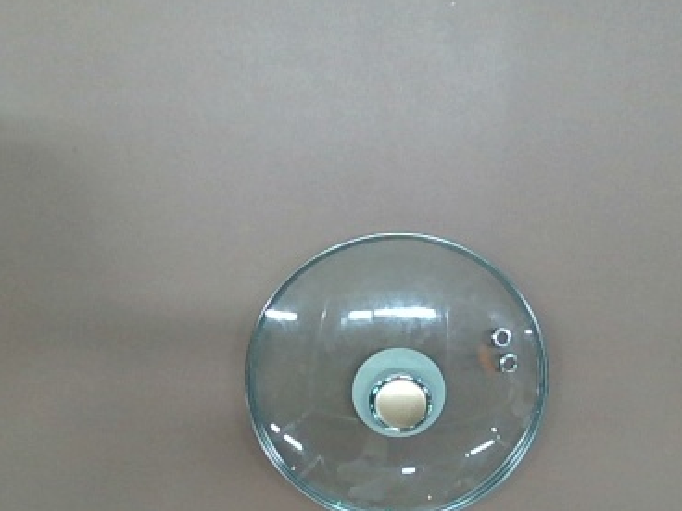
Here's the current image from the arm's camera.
Measured from the camera, the spot at (254, 471) is 0.581 m away.
From the lens, the lid near (399, 378) is about 0.553 m away.
The z-distance from the camera to the spot at (56, 465) is 0.584 m.
The actual distance between the lid near (399, 378) and the spot at (162, 497) is close to 0.225 m.
Taking depth into account, the spot at (254, 471) and the spot at (56, 465) are 0.167 m apart.
The actual distance between the spot at (530, 463) and the spot at (645, 63) is close to 0.317 m.
The camera is separated from the spot at (560, 17) by 0.528 m.
The distance between the camera and the spot at (530, 463) comes out to 0.575 m.
